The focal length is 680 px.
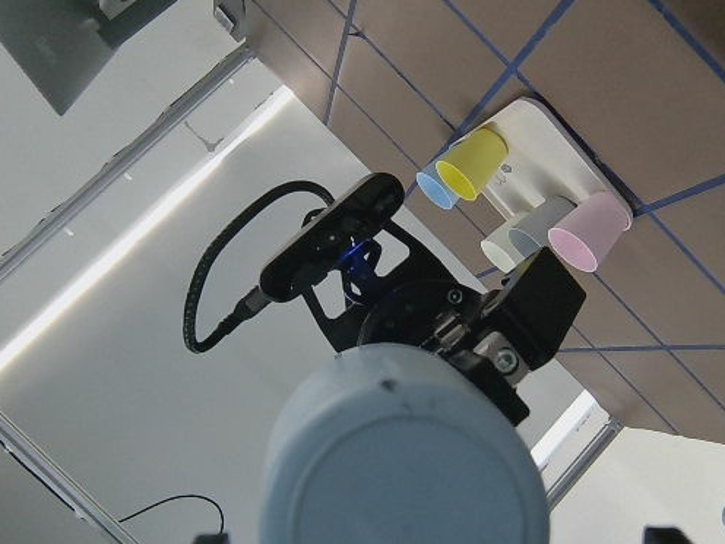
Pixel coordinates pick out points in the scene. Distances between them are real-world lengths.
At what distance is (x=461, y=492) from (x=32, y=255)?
4.775 feet

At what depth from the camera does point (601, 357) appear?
1.305m

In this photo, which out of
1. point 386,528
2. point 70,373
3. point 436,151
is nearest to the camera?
point 386,528

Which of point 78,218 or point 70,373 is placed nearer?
point 78,218

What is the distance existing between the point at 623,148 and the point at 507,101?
176 millimetres

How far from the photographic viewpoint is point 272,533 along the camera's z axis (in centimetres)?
15.5

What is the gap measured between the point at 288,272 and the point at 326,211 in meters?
0.038

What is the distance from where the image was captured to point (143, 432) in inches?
101.20

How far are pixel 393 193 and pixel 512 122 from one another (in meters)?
0.615

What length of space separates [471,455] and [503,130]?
2.736 ft

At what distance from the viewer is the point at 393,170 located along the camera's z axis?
140.2 cm

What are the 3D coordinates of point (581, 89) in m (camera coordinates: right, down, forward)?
(0.241, -0.201, 0.753)

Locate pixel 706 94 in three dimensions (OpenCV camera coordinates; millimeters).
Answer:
(315, -163, 620)

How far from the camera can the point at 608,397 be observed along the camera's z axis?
1.445m

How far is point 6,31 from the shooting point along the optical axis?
107.6 centimetres

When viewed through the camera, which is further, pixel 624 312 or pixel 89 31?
pixel 89 31

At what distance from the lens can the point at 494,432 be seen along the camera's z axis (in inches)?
6.29

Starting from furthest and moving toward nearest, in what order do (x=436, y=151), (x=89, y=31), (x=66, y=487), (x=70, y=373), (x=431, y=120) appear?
(x=70, y=373), (x=66, y=487), (x=89, y=31), (x=436, y=151), (x=431, y=120)

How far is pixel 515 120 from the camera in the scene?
0.896 meters

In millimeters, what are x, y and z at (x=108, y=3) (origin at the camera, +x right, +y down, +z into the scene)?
(-462, -489, 1275)

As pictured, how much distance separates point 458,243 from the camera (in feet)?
4.741

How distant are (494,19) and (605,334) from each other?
65.1cm

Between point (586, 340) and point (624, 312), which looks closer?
point (624, 312)
